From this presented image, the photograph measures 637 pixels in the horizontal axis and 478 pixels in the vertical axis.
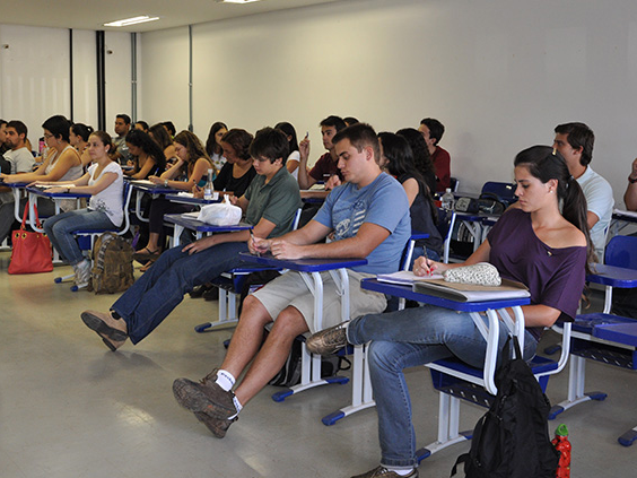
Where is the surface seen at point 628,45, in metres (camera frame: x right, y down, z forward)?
(2.51, -1.56, 6.12)

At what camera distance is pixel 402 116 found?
8.04 metres

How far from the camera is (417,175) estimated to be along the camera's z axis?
4.26m

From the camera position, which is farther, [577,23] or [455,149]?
[455,149]

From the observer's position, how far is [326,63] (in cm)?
900

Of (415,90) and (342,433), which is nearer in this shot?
(342,433)

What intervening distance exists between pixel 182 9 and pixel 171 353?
660 centimetres

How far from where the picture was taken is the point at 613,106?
6234mm

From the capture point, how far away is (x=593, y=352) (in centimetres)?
312

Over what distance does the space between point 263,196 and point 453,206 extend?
2.38 m

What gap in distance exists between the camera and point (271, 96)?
9.90 meters

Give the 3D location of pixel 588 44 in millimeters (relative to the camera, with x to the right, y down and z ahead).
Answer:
(2281, -1640, 6369)

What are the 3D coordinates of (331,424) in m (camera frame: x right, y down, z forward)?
(0.06, 0.79, 3.19)

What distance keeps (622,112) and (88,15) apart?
24.0ft

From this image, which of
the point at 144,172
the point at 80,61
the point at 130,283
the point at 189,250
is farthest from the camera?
the point at 80,61

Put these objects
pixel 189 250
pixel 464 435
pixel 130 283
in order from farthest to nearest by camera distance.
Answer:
pixel 130 283, pixel 189 250, pixel 464 435

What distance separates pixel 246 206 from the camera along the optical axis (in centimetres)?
486

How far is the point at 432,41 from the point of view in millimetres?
7690

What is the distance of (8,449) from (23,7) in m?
8.20

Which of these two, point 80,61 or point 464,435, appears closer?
point 464,435

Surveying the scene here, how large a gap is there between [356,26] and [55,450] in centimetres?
675

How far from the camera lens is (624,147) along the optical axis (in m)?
6.21

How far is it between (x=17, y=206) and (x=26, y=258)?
532 millimetres
